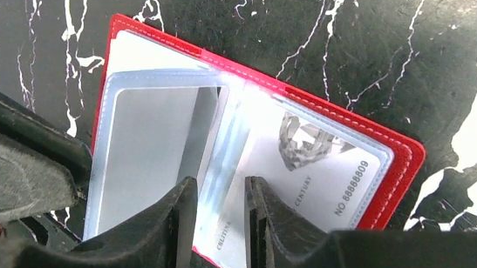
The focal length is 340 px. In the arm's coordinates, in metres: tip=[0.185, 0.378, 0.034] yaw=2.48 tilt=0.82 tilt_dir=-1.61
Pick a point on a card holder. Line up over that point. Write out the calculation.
Card holder: pixel (184, 110)
Where the gripper would land: (229, 177)
Error right in the image ≈ -0.014 m
Error up in the image ≈ 0.031 m
Image right, in the arm's axes = (cos(yaw), sin(yaw)) = (cos(2.48), sin(2.48)) = (-0.789, 0.614)
Image up, in the arm's axes = (-sin(yaw), cos(yaw)) = (-0.614, -0.789)
Move = error right × image right + error up × image up = -0.014 × (-0.789, 0.614) + 0.031 × (-0.614, -0.789) = (-0.008, -0.033) m
Target = tip + move = (0.185, 0.378) + (-0.008, -0.033) = (0.177, 0.345) m
Length of the move = √((-0.008)² + (-0.033)²) = 0.034 m
Lined up to begin with (within 0.02 m)? 0.034 ≥ 0.02, so no
